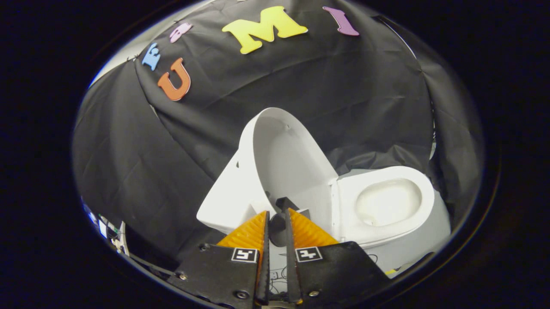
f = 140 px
Depth to the point at (163,143), please. (in centimetres) -> 86.8
Find the real distance, not the image one, between the small square black-and-white marker at (244,255) and the point at (187,135). (in centimetres) -> 117.5
Report the depth value at the small square black-and-white marker at (244,255). (in centimetres) -> 6.0
In this picture, how far from the camera is the point at (187,135) in centimetres? -> 94.4
Report the point-to-point distance between the point at (371,116) and the point at (355,197). (in centimetres) -> 72.0
Give me the depth of the point at (346,123). (in centimetres) -> 83.8
Okay, the point at (381,160) versus the point at (371,116): which one's closer to the camera? -> point at (371,116)
